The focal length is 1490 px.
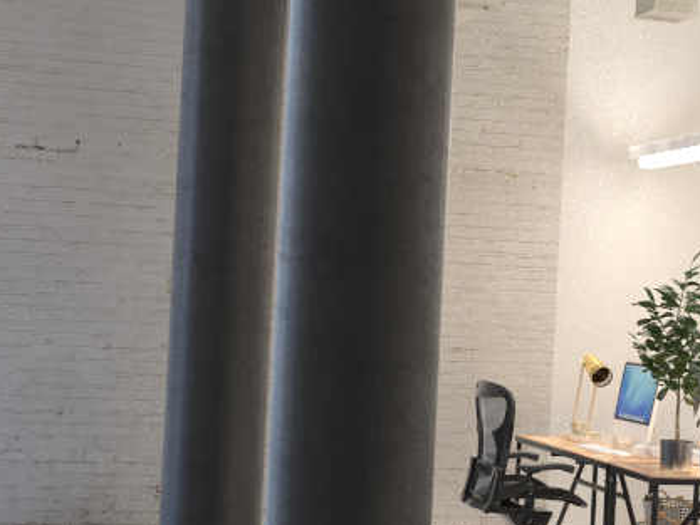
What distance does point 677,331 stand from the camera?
279 inches

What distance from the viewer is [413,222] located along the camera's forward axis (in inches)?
178

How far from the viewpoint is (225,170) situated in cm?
749

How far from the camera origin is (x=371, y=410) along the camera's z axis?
4462 millimetres

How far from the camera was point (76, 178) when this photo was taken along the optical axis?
8.72 metres

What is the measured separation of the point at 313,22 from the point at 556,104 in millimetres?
5049

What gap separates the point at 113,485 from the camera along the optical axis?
8.75m

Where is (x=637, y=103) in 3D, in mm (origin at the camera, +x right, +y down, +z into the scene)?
(1838, -1020, 9521)

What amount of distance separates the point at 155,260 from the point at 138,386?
0.75 metres

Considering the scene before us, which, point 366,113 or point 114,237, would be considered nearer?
point 366,113

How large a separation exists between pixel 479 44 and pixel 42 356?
10.7 ft

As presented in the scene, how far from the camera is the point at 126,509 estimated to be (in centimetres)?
877

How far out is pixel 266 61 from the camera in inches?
298

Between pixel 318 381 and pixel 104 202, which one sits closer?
pixel 318 381

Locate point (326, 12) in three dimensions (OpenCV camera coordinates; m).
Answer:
(-0.07, -0.76, 4.53)

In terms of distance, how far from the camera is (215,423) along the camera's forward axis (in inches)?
294

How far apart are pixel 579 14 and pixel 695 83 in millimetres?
898

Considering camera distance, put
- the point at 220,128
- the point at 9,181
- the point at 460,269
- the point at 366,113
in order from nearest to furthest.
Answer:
1. the point at 366,113
2. the point at 220,128
3. the point at 9,181
4. the point at 460,269

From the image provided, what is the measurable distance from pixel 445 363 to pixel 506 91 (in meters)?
1.74

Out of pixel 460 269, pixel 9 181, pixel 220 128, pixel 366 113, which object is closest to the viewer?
pixel 366 113

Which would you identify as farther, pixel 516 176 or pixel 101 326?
pixel 516 176

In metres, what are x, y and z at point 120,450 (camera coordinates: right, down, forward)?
(-1.35, 1.11, 8.77)

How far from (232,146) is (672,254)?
11.2 feet
